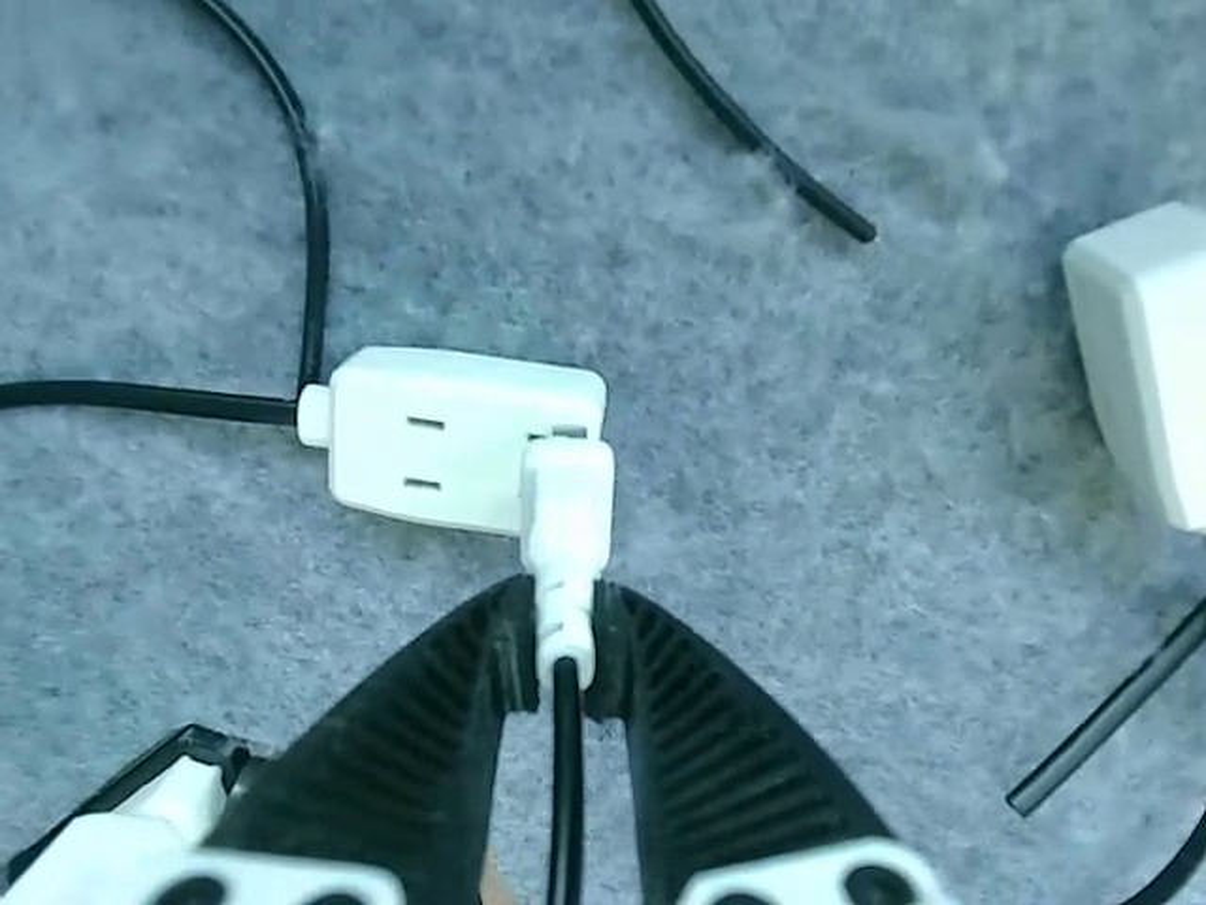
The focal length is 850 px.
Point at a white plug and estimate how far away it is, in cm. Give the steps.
Pixel: (568, 511)
Opposite edges: (524, 564), (605, 564)
Span in pixels = 605 − 524 = 81 px
True span ≈ 1.3 cm
Distance = focal length × true span ÷ span in pixels = 850 × 1.3 ÷ 81 = 13.6 cm
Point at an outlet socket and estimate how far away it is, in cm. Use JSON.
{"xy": [424, 434], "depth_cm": 15.2}
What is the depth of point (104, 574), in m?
0.19
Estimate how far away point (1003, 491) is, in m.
0.17
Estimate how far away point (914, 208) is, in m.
0.15
